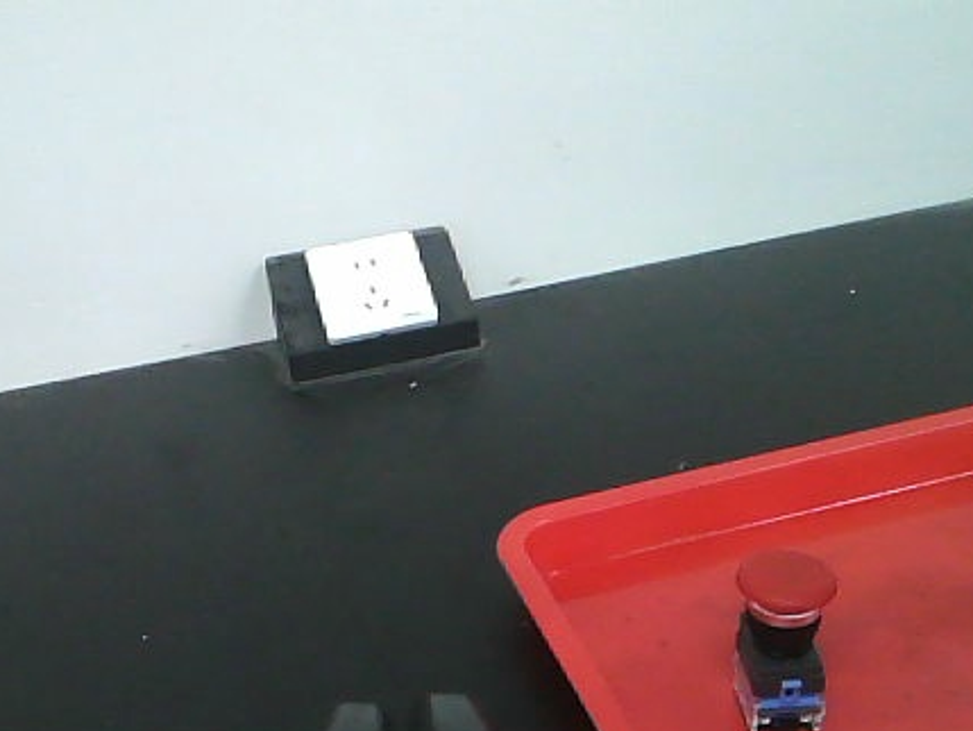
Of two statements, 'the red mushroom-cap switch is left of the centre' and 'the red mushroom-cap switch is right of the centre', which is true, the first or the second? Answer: The second
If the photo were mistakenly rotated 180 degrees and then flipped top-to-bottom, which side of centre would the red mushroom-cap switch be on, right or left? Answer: Left
